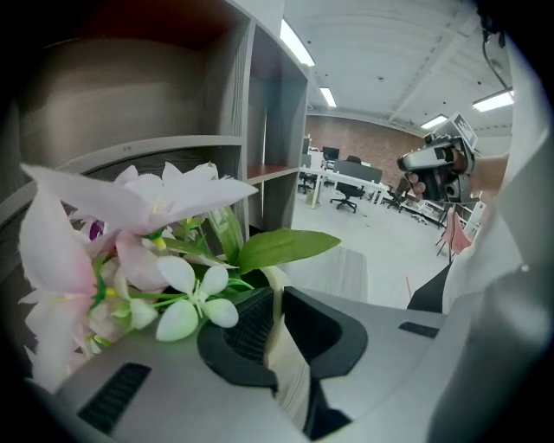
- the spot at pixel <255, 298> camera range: 3 in.
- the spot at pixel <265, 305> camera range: 3 in.
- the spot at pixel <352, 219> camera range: 93 in.
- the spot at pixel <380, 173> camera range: 66 in.
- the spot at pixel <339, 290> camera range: 13 in.
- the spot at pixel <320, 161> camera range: 89 in.
